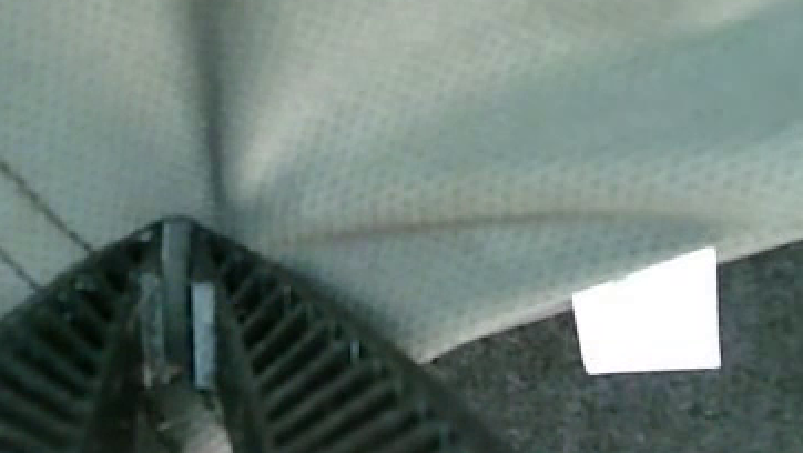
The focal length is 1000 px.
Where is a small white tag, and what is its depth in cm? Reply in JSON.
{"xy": [648, 320], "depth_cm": 12.0}
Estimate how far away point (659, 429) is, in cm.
12.8
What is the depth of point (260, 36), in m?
0.109
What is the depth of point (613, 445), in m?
0.129
